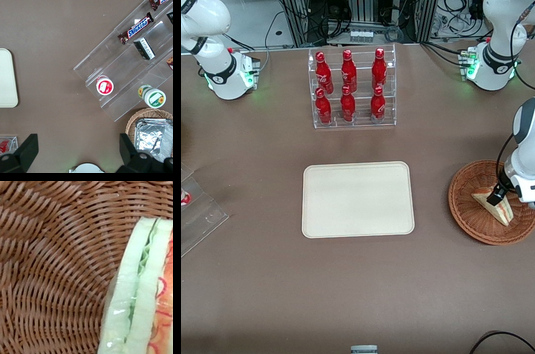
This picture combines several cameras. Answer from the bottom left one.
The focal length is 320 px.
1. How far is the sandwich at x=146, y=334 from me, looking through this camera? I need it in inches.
Around 6.6 inches.
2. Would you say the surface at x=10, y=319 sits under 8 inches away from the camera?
No.
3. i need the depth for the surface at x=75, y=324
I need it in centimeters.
Around 27.0 centimeters.
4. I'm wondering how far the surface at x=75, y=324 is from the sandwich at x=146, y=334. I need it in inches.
Around 4.3 inches.
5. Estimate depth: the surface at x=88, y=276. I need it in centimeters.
Around 26.4 centimeters.
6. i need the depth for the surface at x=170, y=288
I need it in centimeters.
Around 18.4 centimeters.
